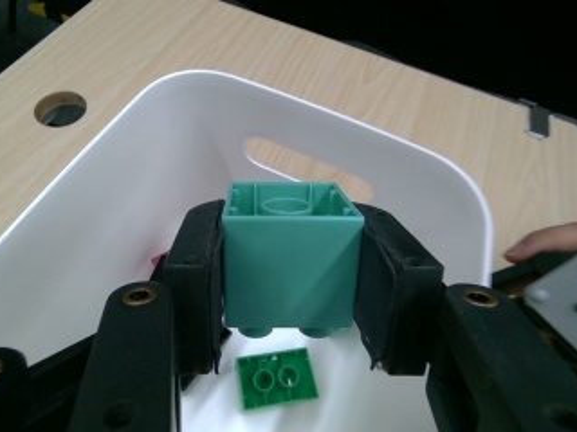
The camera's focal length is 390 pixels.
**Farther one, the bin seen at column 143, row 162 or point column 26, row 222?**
the bin seen at column 143, row 162

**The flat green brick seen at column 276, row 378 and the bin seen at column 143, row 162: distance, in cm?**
15.7 cm

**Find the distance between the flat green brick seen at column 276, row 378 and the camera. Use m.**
0.248 m

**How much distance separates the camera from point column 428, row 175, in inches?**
8.1 in

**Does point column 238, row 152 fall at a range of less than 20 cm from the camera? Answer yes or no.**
no

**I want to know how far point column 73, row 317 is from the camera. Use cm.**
21.1 cm

